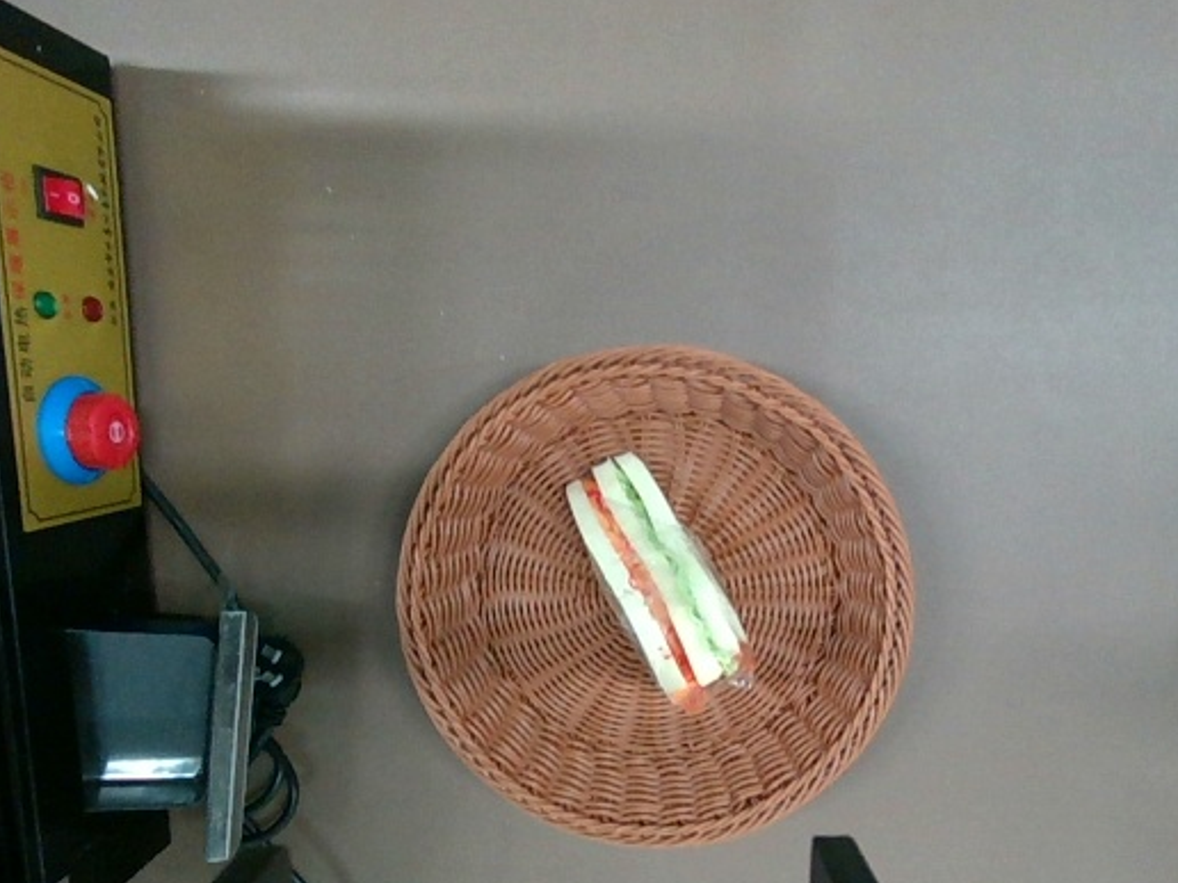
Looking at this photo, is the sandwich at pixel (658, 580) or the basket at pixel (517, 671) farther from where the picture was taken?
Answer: the basket
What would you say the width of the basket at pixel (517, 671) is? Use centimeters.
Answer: 29.3 cm
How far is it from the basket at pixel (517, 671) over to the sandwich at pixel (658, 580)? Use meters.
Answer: 0.145 m
